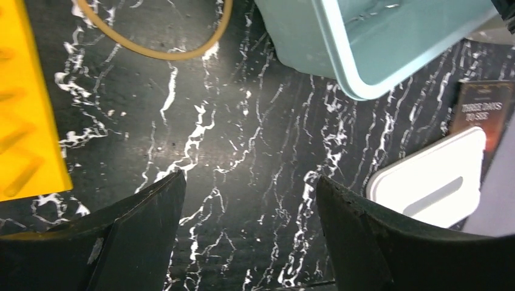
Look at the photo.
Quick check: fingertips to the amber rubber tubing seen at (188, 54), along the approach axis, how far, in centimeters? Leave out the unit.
18

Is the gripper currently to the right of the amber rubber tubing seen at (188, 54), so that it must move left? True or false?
True

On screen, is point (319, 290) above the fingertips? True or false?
False

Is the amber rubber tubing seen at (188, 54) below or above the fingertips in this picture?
Above

